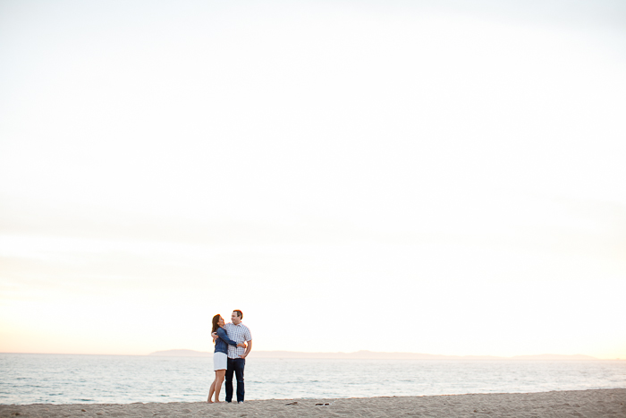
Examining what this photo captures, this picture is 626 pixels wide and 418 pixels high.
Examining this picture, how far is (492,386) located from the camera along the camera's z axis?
36.7 meters

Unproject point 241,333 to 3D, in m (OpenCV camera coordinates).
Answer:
(-1.59, 2.74, 10.66)

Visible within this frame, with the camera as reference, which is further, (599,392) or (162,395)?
(162,395)

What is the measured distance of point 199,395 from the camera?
29.2 metres

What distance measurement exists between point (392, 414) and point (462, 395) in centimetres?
486

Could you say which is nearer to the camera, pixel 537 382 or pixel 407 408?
pixel 407 408

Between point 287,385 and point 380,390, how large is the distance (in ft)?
35.4

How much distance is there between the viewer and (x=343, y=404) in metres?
10.3

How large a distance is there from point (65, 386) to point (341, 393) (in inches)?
859

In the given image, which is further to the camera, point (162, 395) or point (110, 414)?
point (162, 395)

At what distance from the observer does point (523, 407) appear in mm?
10203

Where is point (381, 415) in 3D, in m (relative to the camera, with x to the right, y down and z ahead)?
(1.27, 3.83, 8.96)

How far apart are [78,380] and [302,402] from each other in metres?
41.6

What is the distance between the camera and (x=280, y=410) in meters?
9.28

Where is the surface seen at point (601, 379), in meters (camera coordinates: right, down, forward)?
(30.85, 18.17, 51.62)

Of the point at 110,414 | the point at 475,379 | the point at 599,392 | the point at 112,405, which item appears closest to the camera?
the point at 110,414

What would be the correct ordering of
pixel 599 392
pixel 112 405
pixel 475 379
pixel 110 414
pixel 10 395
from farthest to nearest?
pixel 475 379, pixel 10 395, pixel 599 392, pixel 112 405, pixel 110 414

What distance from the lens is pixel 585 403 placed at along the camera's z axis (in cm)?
1098

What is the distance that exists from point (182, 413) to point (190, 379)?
149 feet

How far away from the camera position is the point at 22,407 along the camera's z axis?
30.1 ft

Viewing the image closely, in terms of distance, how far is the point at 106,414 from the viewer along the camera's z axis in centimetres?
852

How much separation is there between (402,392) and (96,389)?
70.9 ft

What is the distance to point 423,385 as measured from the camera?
38.1m
